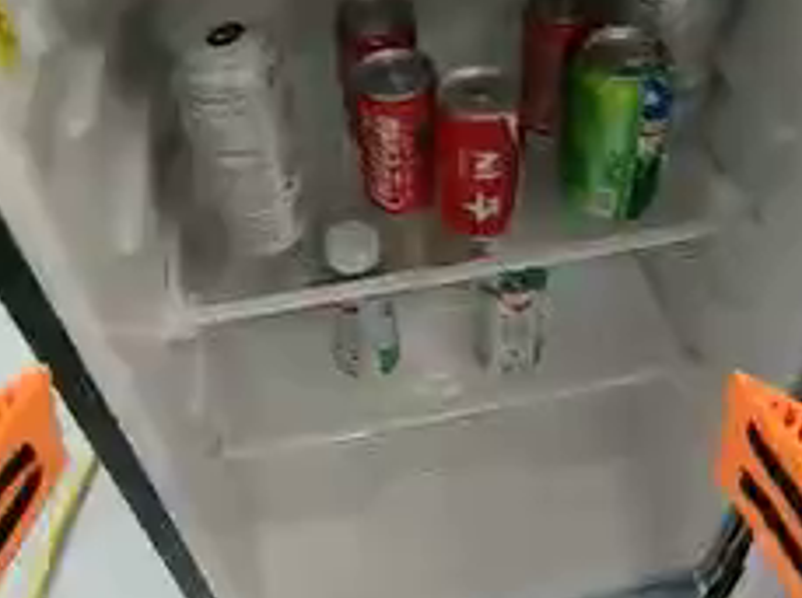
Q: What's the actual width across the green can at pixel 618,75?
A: 6.2 centimeters.
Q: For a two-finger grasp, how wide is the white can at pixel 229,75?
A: 6.2 centimeters.
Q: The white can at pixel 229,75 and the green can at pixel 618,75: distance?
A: 22.3 centimeters.
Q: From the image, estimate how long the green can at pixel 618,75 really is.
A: 12.5 centimeters.
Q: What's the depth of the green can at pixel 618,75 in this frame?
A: 48.7 centimeters.
